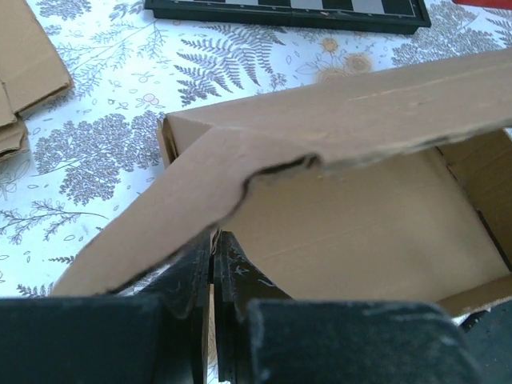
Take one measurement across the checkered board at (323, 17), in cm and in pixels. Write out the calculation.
True size ≈ 30.4 cm
Edge pixels: (156, 17), (427, 17)
Size in pixels = 427 − 156 = 271 px
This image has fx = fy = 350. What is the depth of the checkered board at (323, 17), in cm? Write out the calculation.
Depth = focal length × true size / size in pixels = 350 × 30.4 / 271 = 39.3 cm
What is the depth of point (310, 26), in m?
0.390
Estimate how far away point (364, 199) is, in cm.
30.8
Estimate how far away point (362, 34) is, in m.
0.395
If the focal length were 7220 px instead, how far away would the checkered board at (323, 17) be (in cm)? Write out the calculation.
Depth = focal length × true size / size in pixels = 7220 × 30.4 / 271 = 809.9 cm
